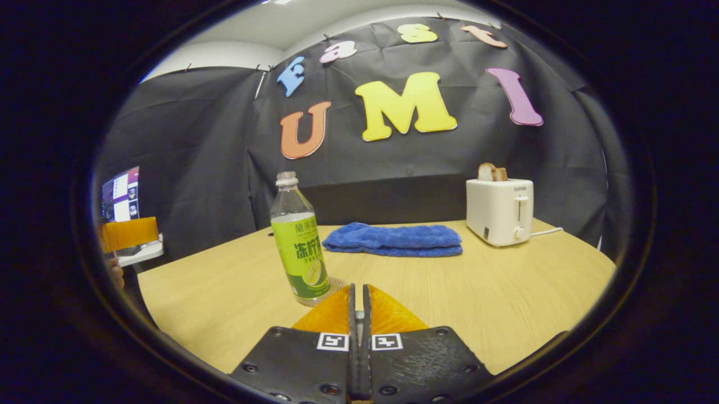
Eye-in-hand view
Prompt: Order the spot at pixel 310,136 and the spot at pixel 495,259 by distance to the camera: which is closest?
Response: the spot at pixel 495,259

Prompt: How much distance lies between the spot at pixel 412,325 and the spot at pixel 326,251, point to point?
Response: ~39.0cm

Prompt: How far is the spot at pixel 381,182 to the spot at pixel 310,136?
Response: ~42.4cm

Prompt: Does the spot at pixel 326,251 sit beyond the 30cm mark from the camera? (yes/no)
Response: yes

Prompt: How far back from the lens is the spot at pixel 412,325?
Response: ~7.6cm

